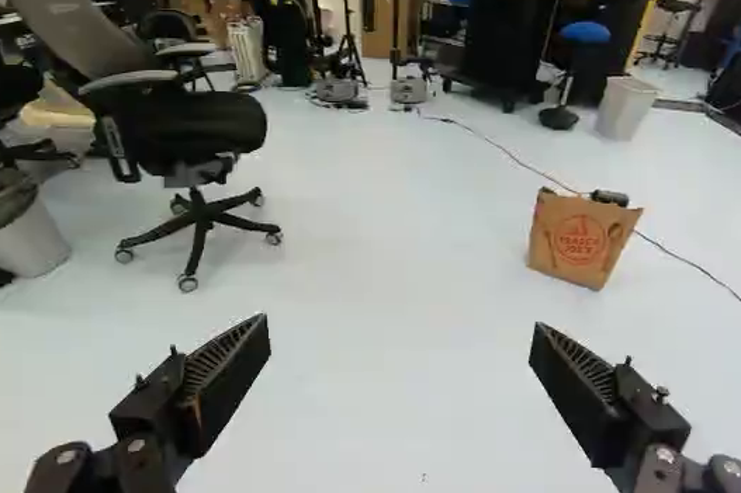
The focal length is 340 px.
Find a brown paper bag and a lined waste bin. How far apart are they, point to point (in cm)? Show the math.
Brown paper bag: pixel (577, 242), depth ≈ 133.0 cm
Lined waste bin: pixel (21, 238), depth ≈ 120.4 cm
Difference across the image ≈ 209.7 cm
Depth difference = 133.0 − 120.4 = 12.6 cm
Distance = √(difference across the image² + depth difference²) = √(209.7² + 12.6²) = 210.1 cm
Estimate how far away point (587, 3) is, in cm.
274.8
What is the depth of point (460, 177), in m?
2.05
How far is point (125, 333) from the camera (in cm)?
112.3
